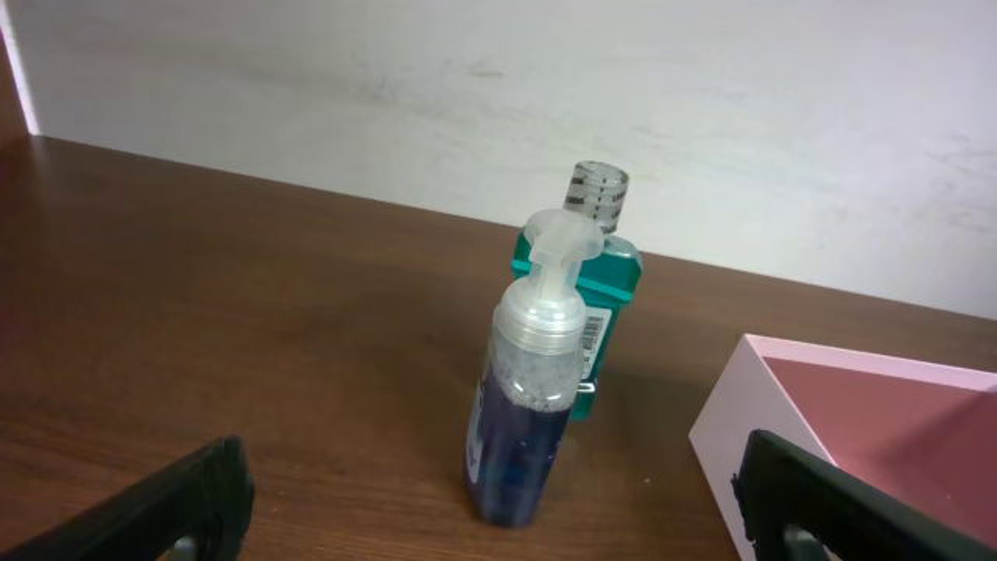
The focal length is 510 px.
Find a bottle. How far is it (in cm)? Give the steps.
Location: (527, 387)
Edges: (487, 357), (578, 377)
Apparent size = sqrt((578 - 487)^2 + (377 - 357)^2) = 93 px
True size: about 4.5 cm
Depth = focal length * true size / apparent size = 510 * 4.5 / 93 = 24.7 cm
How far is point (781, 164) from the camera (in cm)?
57.8
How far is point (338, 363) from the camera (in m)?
0.36
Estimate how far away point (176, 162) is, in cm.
60.5
